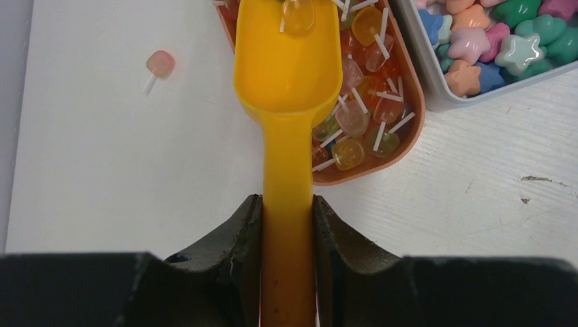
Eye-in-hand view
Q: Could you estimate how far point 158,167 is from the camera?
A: 27.9cm
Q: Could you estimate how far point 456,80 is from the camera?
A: 17.7cm
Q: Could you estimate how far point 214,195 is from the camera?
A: 26.7cm
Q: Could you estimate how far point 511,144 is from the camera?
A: 20.1cm
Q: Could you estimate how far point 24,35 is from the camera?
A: 29.7cm
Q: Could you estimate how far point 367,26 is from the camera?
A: 17.8cm
